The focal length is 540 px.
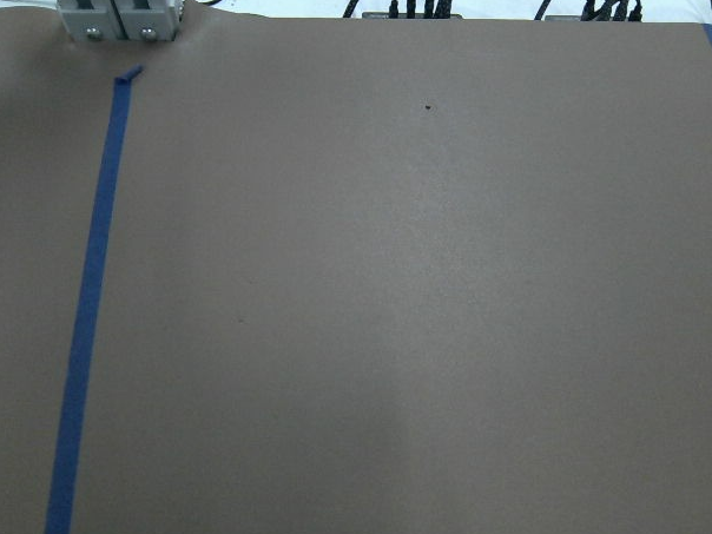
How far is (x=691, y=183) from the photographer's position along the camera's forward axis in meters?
0.331

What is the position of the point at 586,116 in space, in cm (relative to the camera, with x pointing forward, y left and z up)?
(34.8, -14.7, 9.6)

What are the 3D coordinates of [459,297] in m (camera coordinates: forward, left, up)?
(0.285, -0.054, -0.016)

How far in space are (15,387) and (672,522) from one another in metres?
0.302

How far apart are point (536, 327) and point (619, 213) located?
0.306 feet

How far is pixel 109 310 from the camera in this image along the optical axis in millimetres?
265

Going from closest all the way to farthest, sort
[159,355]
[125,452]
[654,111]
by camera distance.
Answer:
[125,452]
[159,355]
[654,111]

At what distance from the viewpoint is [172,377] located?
25.4 centimetres

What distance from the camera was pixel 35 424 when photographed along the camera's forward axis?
0.785ft

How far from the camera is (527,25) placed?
1.250ft

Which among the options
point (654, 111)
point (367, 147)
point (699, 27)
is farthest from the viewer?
point (699, 27)

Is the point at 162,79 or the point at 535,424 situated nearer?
the point at 535,424

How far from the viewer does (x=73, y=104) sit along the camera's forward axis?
12.53 inches

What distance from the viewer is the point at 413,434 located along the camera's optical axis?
25.2cm

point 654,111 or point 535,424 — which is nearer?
point 535,424

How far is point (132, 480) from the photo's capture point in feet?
0.764

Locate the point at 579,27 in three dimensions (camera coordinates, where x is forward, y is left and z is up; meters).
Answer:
(0.385, -0.158, 0.169)

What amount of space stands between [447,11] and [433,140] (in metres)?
0.164

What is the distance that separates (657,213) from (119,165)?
30.9 centimetres

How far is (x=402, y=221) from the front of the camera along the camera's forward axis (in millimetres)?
303

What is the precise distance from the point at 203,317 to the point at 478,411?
0.460 feet

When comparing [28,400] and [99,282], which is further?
[99,282]

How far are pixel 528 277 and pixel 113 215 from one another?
22.4cm
